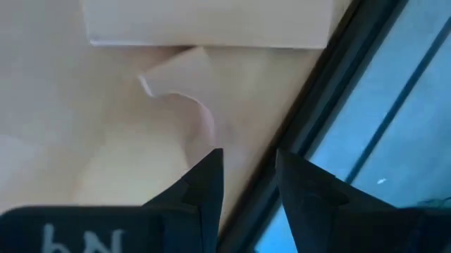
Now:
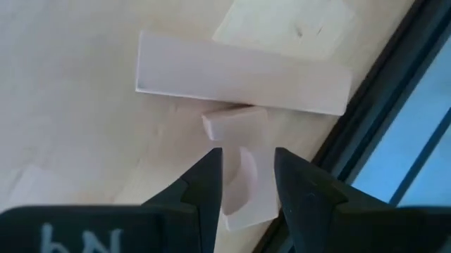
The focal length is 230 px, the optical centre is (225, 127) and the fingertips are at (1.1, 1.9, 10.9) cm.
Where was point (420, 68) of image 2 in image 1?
[401, 0]
